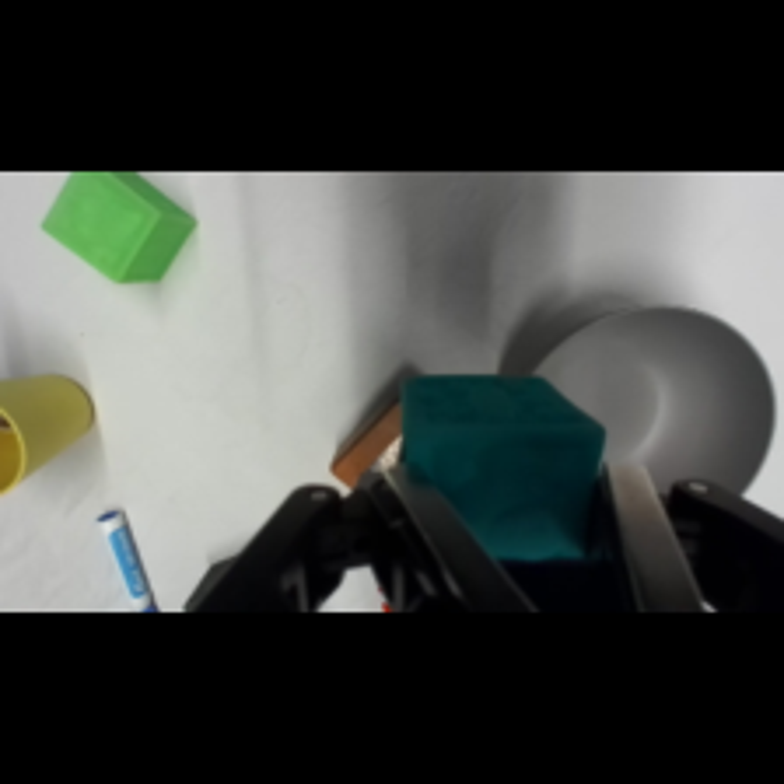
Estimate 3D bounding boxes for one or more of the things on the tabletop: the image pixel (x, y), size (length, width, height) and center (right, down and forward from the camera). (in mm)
- green block: [117, 222], [62, 60, 53], [-177, -115, 291] mm

